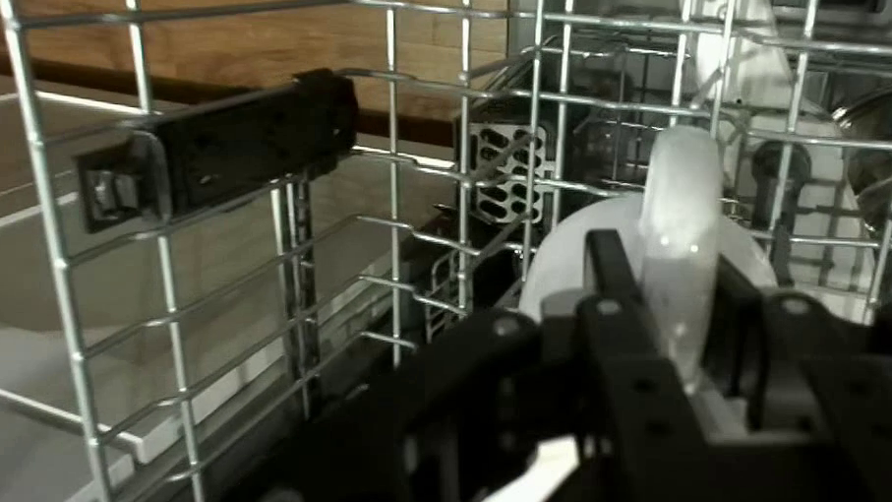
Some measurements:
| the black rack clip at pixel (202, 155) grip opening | 4.6 centimeters. |
